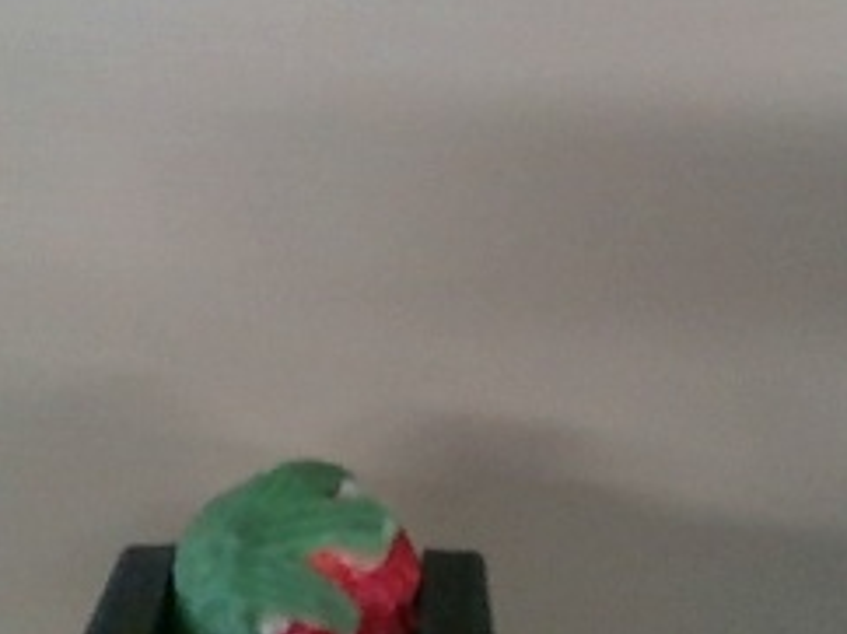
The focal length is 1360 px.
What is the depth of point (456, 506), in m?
0.201
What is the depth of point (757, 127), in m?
0.188
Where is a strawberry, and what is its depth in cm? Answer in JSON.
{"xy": [292, 572], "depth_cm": 13.5}
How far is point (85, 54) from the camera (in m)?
0.194
